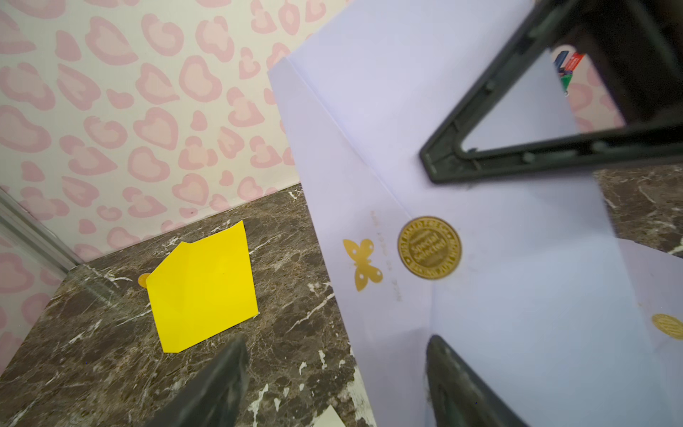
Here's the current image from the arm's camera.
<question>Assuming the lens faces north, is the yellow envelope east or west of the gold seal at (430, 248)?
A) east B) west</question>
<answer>B) west</answer>
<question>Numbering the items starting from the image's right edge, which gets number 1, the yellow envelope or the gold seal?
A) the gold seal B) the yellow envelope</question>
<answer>A) the gold seal</answer>
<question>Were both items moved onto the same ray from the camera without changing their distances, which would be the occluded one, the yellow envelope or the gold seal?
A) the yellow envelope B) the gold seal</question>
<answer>A) the yellow envelope</answer>
